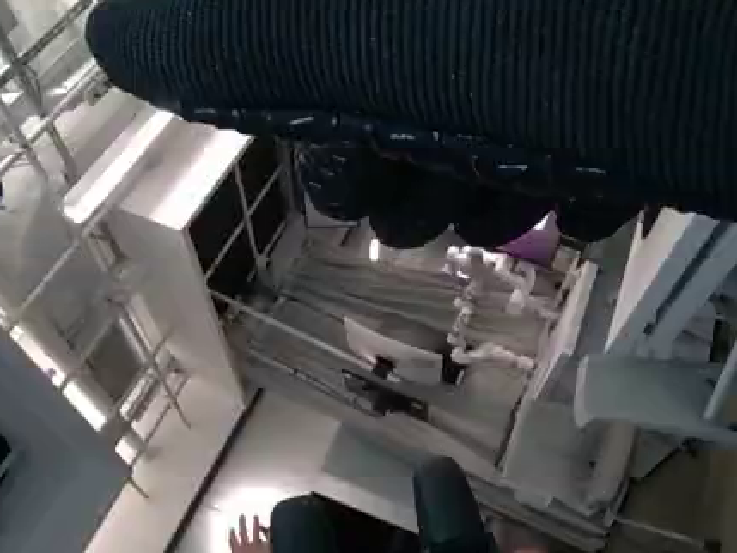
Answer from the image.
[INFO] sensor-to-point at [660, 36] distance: 0.06 metres
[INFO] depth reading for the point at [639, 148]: 0.07 metres
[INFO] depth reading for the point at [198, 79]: 0.09 metres
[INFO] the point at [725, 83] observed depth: 0.06 metres
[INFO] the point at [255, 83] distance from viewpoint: 0.08 metres
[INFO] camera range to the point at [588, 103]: 0.07 metres
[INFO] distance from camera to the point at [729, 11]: 0.06 metres
